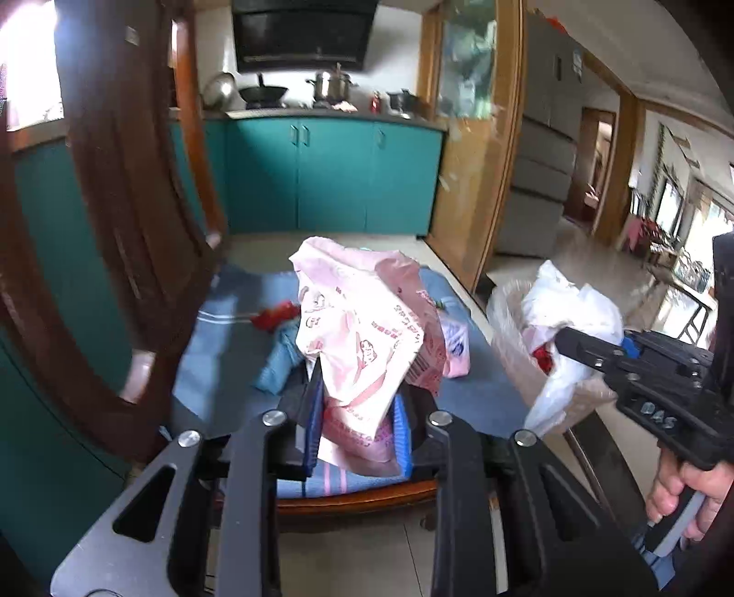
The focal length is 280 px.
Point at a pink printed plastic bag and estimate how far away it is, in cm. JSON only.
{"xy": [370, 322], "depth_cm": 11.3}
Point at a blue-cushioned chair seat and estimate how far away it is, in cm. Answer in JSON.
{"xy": [228, 351], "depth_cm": 34.3}
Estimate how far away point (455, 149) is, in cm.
137.2
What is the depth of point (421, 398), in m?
0.09
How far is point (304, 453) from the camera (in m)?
0.07
